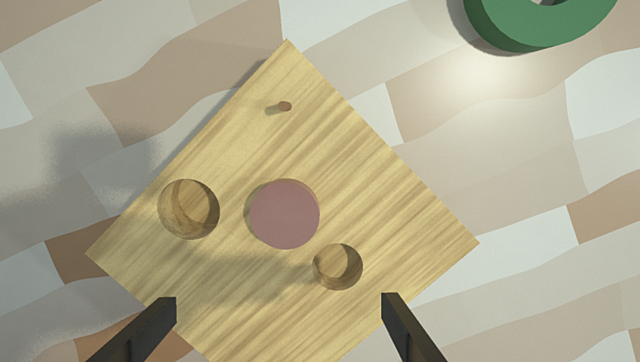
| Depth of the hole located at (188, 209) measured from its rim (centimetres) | 2.4 cm |
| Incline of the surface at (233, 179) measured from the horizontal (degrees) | 0 deg |
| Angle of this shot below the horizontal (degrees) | 78 deg |
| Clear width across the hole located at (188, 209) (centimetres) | 3.0 cm |
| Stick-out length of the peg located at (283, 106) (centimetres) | 1.5 cm |
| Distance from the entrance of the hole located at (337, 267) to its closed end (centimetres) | 1.4 cm |
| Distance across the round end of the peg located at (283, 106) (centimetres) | 0.4 cm |
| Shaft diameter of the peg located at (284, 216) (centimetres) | 3.1 cm |
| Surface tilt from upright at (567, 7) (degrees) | 90 deg |
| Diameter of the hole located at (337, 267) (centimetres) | 2.5 cm |
